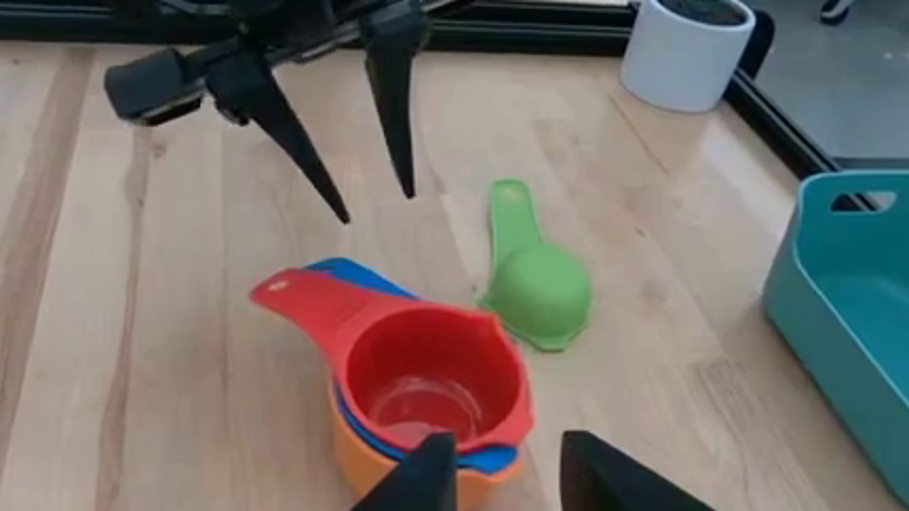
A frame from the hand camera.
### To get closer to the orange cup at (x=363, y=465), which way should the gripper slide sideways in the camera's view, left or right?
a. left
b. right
a. left

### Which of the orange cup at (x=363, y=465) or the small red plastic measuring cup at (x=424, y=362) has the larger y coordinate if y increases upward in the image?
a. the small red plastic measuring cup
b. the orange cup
a. the small red plastic measuring cup

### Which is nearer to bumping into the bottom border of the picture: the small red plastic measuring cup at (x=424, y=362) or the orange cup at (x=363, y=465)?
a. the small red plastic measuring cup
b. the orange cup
b. the orange cup

